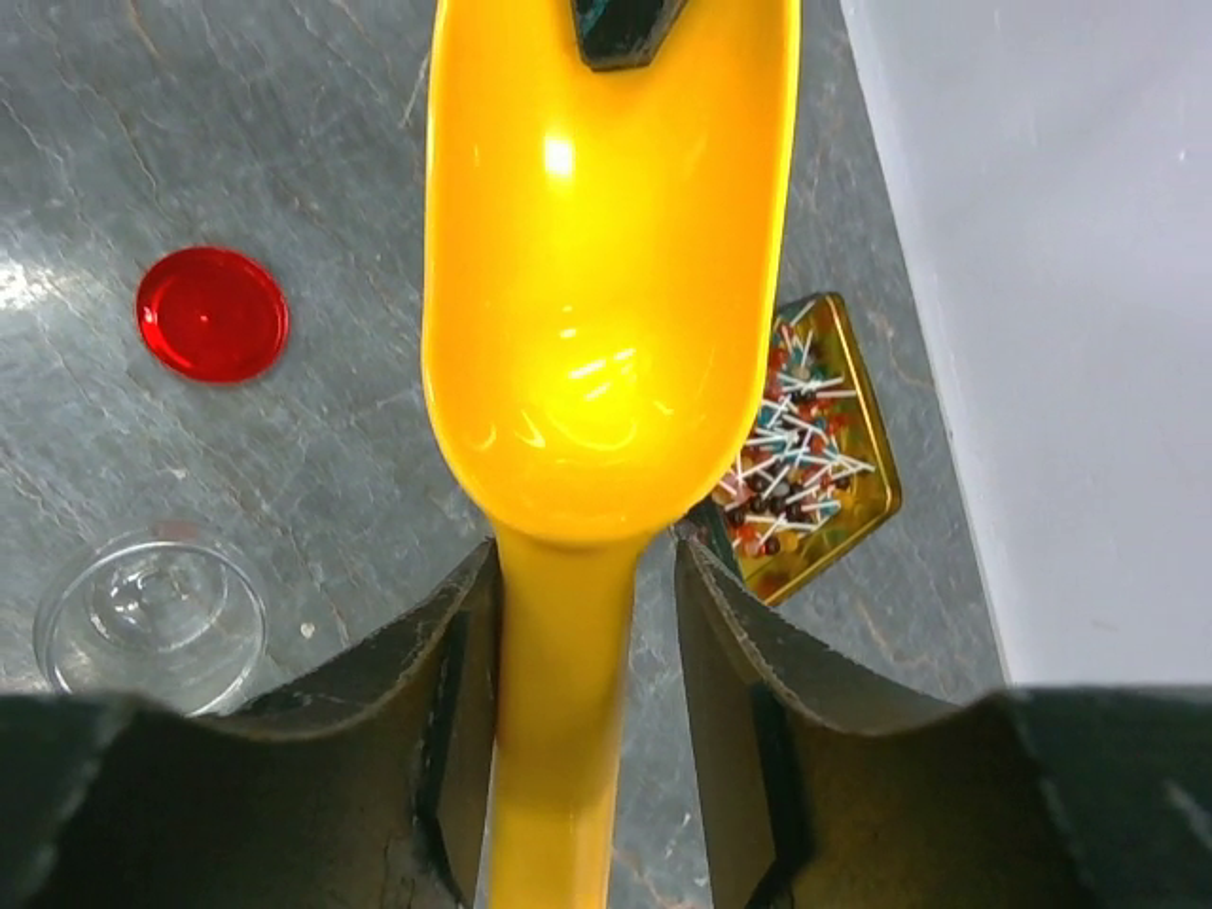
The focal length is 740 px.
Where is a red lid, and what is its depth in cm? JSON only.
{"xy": [213, 317], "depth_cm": 35.3}
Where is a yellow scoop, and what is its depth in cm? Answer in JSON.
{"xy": [603, 207], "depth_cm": 13.3}
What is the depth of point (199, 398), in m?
0.352
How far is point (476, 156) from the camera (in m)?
0.129
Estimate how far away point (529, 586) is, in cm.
12.8
